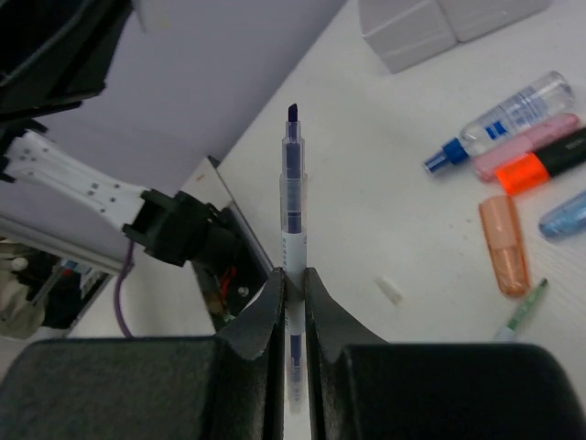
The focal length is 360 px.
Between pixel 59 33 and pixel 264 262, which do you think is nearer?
pixel 59 33

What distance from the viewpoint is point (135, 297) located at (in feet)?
2.321

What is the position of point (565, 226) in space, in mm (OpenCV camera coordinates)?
(194, 1, 260)

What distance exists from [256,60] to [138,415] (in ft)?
2.431

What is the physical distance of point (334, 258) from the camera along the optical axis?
41.0cm

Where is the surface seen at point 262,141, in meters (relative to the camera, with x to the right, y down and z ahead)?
(-0.067, -0.149, 0.641)

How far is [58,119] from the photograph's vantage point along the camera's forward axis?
1.967 feet

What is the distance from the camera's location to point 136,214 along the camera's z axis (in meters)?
0.431

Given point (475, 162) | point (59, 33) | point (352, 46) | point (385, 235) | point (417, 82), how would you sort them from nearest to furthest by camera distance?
point (59, 33) < point (475, 162) < point (385, 235) < point (417, 82) < point (352, 46)

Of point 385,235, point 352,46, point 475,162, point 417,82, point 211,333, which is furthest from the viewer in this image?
point 352,46

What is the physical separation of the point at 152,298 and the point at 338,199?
1.354 ft

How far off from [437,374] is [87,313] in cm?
96.4

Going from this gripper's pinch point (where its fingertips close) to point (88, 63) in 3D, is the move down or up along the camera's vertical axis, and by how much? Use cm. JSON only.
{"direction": "up", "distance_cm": 8.6}

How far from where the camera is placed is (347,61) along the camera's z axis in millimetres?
569

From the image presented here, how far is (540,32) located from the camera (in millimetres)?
357

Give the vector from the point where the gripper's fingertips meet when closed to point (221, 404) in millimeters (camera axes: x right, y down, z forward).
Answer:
(-7, 0, -113)

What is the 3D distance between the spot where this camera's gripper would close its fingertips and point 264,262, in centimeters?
33.5

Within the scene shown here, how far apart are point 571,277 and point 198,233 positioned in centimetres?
38.6

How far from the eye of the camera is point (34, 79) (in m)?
0.141

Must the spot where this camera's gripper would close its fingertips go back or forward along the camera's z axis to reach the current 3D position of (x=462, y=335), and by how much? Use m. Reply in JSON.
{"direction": "forward", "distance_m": 0.136}

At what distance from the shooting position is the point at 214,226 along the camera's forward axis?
49.5 cm

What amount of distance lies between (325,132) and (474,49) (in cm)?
21.2

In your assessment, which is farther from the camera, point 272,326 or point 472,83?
point 472,83

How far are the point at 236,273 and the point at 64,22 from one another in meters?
0.391

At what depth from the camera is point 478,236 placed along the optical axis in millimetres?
311

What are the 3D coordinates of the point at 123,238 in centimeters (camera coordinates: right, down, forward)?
(-37.5, 2.8, 75.8)
